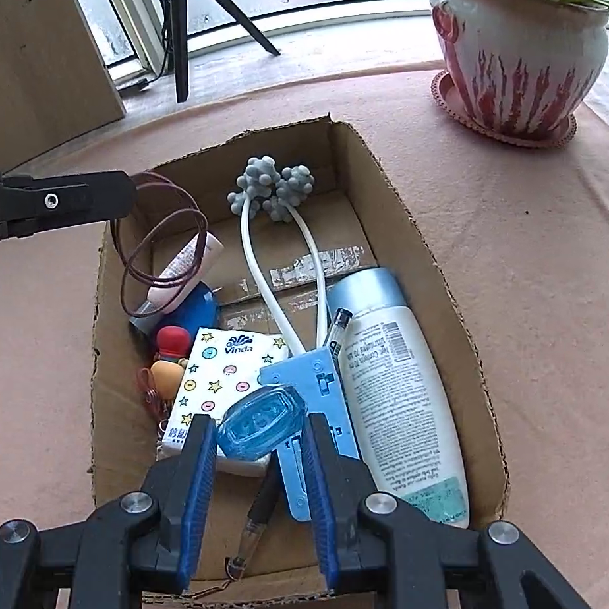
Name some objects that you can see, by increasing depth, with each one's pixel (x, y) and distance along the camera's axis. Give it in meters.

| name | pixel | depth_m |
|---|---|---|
| white lotion bottle | [403, 424] | 0.167 |
| blue plastic case | [313, 374] | 0.184 |
| cardboard box | [354, 214] | 0.272 |
| red plastic saucer | [443, 88] | 0.329 |

